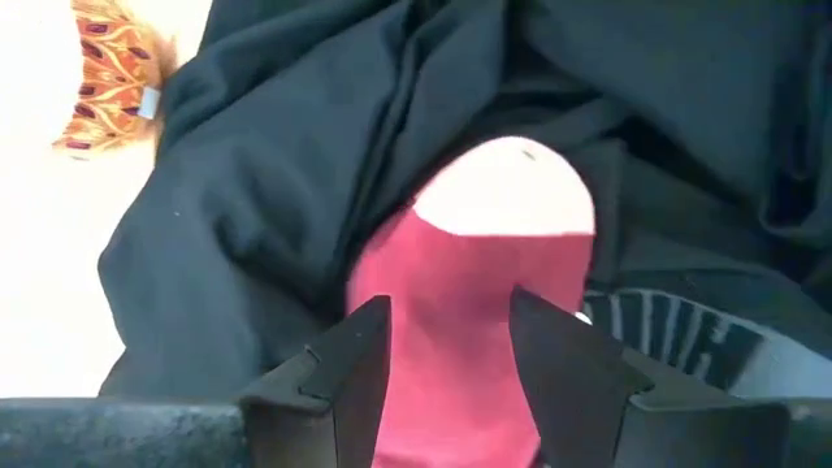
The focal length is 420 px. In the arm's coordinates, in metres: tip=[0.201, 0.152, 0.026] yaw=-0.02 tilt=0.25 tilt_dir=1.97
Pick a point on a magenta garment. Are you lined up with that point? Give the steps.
Magenta garment: at (454, 339)
Spot straight below the gripper: (458, 302)
Error right in the picture ~ -0.001 m
Error up in the picture ~ -0.011 m
Picture right, in the arm's axes = (cos(yaw), sin(yaw)) = (cos(-0.02), sin(-0.02)) = (1.000, -0.020)
Picture up, in the arm's axes = (-sin(yaw), cos(yaw)) = (0.020, 1.000)
Move = error right * picture right + error up * picture up = -0.001 * (1.000, -0.020) + (-0.011) * (0.020, 1.000) = (-0.001, -0.011) m
Goal = tip + move = (0.201, 0.152) + (-0.001, -0.011) = (0.200, 0.141) m
Distance to move = sqrt((-0.001)**2 + (-0.011)**2) = 0.011 m
Lined up (within 0.02 m)? 0.011 < 0.02, so yes
